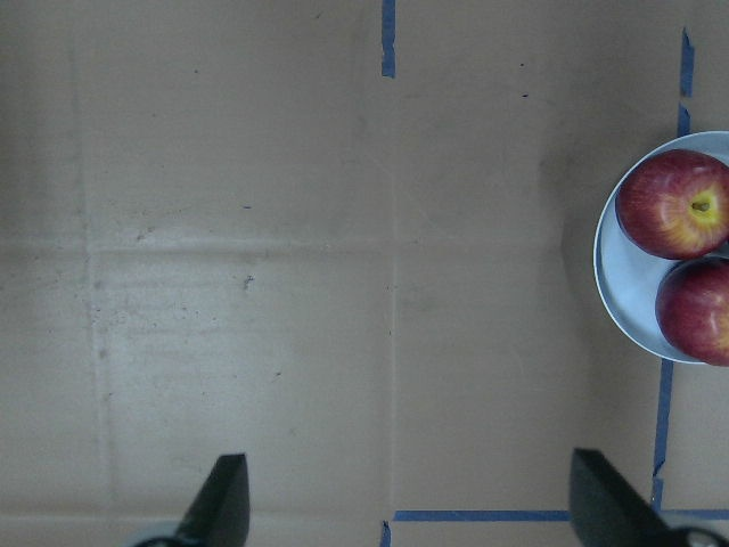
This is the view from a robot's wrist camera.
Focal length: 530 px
Query: What is the remaining forward travel for the fingers to reach the plate at (609,285)?
Result: 27.2 cm.
Query: For alignment with the plate at (609,285), how should the TCP move across and up or down in its own frame?
Result: Right: 18.2 cm, up: 2.2 cm.
